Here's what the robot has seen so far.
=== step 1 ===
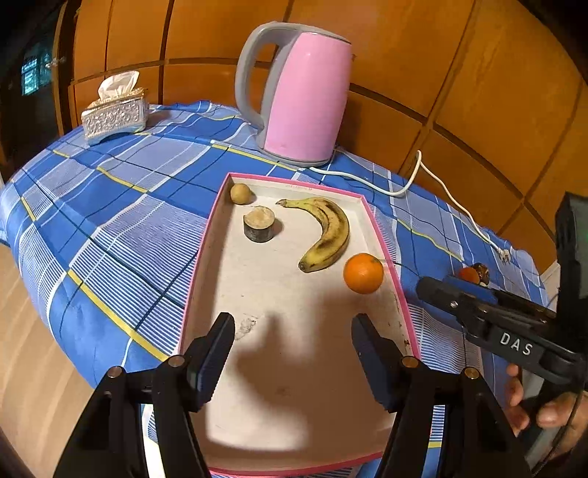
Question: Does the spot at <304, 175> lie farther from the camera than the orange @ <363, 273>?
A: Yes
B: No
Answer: A

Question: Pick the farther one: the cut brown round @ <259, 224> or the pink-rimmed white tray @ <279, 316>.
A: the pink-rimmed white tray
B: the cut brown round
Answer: B

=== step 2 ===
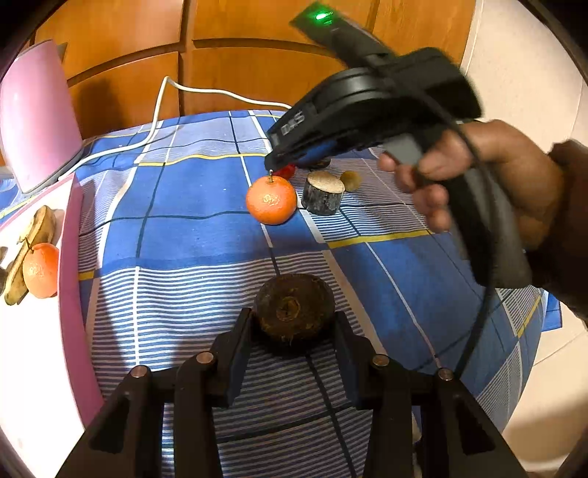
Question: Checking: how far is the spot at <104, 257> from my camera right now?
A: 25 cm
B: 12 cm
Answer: B

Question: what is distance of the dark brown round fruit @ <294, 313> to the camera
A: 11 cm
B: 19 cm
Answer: A

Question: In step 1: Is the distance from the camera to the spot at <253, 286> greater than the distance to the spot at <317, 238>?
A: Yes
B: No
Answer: B

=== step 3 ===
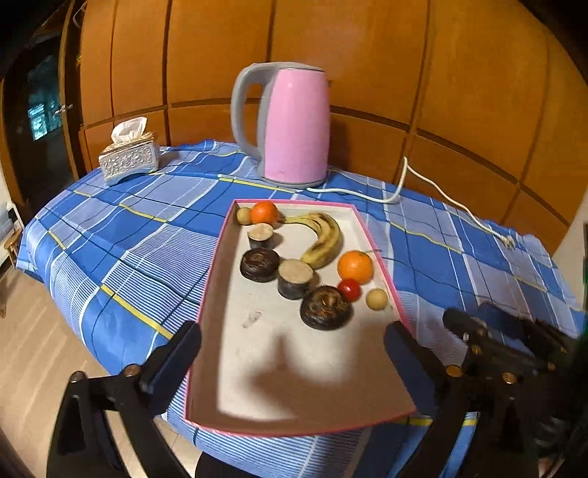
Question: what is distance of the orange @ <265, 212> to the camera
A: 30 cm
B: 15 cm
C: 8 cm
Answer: A

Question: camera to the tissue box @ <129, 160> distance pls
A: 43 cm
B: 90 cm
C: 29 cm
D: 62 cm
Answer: A

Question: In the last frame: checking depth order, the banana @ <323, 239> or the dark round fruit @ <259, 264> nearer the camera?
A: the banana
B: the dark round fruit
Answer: B

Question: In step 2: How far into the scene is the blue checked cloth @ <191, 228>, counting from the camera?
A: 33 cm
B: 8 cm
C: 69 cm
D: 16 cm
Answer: D

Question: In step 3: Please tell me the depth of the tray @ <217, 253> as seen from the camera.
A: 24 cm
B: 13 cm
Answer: A

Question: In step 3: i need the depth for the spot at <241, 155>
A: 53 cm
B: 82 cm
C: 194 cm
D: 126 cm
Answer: A

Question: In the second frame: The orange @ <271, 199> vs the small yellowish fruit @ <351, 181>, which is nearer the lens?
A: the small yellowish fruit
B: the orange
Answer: B

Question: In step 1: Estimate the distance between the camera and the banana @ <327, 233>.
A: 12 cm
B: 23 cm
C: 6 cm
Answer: B

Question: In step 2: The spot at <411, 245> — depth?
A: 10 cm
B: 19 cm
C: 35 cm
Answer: B

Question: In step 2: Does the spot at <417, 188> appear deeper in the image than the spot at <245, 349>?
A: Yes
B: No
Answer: A

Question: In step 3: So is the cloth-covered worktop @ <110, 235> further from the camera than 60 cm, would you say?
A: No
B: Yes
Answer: A

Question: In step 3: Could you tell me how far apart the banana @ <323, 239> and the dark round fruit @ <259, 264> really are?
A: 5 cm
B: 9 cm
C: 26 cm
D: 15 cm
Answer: B

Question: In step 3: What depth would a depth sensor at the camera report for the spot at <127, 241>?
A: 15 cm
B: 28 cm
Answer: B

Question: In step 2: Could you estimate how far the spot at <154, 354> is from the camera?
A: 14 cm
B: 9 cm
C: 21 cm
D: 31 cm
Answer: B

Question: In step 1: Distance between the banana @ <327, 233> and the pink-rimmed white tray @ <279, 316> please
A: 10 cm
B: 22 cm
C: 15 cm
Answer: A

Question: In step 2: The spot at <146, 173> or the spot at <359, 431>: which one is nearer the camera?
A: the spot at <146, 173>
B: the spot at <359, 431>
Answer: B

